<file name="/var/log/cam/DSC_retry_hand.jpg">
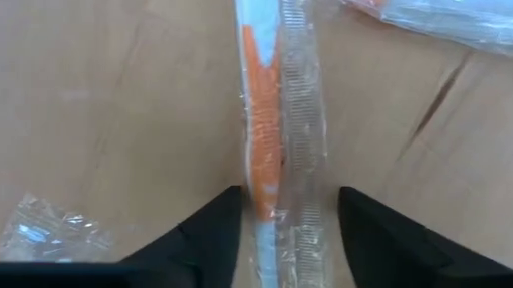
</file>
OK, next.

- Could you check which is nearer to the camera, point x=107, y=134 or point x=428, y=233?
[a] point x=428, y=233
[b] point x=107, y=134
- [a] point x=428, y=233
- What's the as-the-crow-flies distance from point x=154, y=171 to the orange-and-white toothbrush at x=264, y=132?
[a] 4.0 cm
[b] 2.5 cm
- [a] 4.0 cm
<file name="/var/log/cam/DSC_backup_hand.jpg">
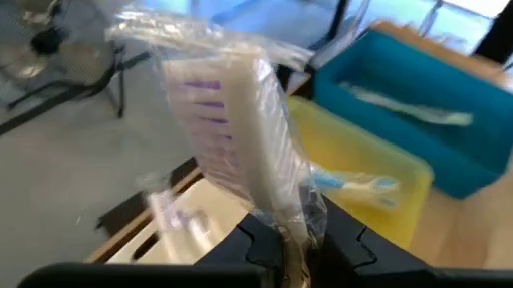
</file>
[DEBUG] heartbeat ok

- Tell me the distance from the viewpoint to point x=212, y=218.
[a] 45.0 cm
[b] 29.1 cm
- [b] 29.1 cm
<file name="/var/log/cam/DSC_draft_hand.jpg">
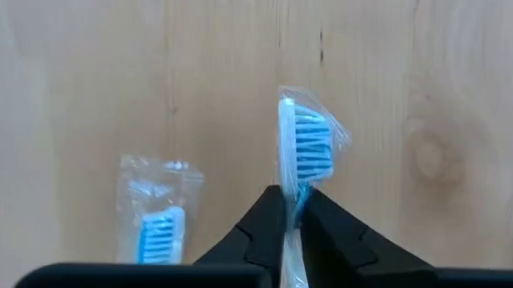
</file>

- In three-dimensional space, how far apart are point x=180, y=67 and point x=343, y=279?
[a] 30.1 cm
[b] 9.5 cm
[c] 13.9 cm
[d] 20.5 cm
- [b] 9.5 cm
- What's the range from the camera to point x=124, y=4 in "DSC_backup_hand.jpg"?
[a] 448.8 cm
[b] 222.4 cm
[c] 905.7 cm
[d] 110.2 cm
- [b] 222.4 cm
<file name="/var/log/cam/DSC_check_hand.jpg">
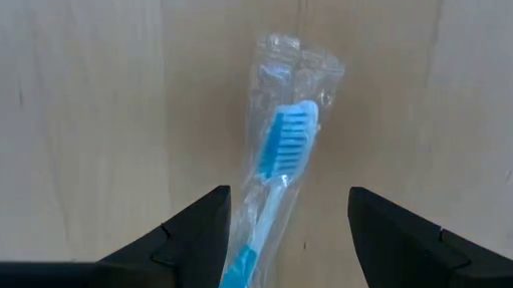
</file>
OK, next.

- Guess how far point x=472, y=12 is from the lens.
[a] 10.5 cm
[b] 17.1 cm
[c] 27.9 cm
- [a] 10.5 cm
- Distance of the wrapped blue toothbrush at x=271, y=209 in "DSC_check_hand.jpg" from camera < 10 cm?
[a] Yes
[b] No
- [b] No
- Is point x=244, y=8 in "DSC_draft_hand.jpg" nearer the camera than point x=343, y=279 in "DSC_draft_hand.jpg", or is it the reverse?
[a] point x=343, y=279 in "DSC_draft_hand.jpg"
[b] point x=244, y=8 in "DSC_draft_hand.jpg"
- [a] point x=343, y=279 in "DSC_draft_hand.jpg"
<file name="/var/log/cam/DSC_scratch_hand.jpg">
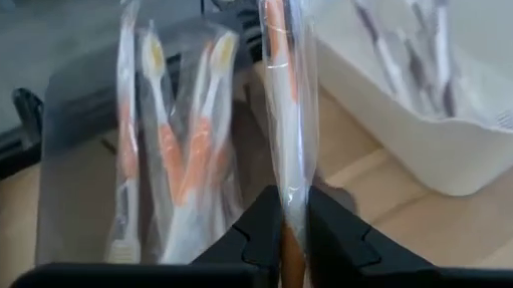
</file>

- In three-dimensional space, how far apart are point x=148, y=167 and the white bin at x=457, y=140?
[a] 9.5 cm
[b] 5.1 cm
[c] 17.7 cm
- [c] 17.7 cm
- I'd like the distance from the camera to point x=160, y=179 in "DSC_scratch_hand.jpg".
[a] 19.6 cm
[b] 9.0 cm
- [a] 19.6 cm
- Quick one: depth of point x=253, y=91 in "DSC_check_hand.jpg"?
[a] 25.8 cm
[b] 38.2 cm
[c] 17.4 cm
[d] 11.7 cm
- [d] 11.7 cm
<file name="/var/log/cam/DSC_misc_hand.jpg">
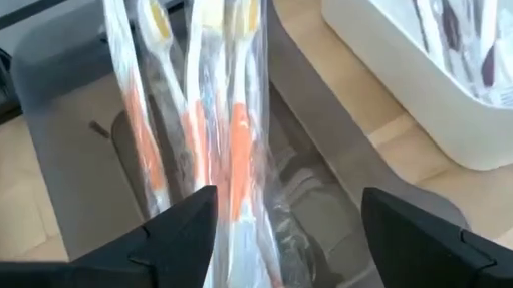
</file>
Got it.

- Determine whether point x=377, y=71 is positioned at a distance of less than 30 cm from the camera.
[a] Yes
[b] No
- [a] Yes
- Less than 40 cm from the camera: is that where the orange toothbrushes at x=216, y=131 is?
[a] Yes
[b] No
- [a] Yes
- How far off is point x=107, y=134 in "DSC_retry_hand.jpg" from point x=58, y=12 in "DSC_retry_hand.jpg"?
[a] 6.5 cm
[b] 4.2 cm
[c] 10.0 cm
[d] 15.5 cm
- [b] 4.2 cm
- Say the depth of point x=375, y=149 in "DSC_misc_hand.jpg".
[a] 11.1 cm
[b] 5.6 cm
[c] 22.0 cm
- [c] 22.0 cm
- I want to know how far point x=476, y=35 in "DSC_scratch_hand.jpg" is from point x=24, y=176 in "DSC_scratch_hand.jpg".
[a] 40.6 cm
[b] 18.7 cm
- [a] 40.6 cm
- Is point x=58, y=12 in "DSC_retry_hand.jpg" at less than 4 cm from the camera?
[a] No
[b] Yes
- [a] No
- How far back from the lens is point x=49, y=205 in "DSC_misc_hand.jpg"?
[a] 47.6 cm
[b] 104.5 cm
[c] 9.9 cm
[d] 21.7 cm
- [d] 21.7 cm
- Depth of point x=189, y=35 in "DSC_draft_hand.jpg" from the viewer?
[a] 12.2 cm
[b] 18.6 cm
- [a] 12.2 cm
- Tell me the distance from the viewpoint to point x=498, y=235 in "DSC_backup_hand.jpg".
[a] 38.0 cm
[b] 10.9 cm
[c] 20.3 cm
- [a] 38.0 cm
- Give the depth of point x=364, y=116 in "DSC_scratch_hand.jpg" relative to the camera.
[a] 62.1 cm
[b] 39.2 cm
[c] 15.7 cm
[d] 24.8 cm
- [d] 24.8 cm
